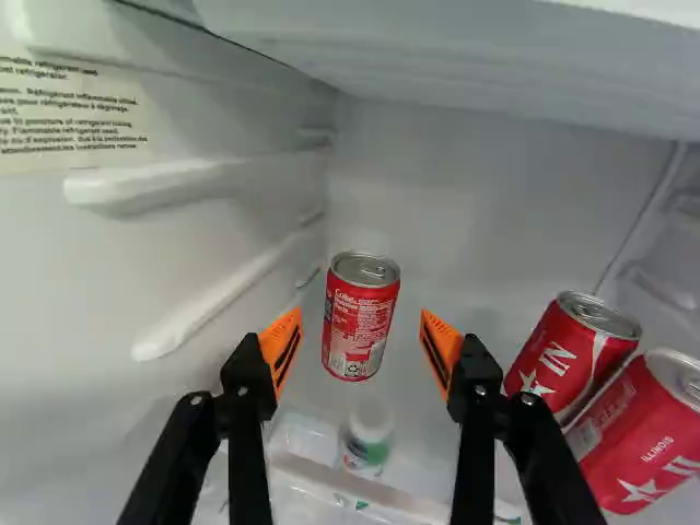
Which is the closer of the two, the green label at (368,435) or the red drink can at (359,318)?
red drink can
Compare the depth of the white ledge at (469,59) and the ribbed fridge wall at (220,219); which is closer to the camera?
white ledge
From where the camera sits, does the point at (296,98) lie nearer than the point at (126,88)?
no
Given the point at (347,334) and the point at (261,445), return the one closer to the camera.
point at (261,445)
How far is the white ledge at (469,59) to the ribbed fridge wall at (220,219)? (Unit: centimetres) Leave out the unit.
16.4
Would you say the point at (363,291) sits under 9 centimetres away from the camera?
no
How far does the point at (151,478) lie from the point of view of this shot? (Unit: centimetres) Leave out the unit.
8.5
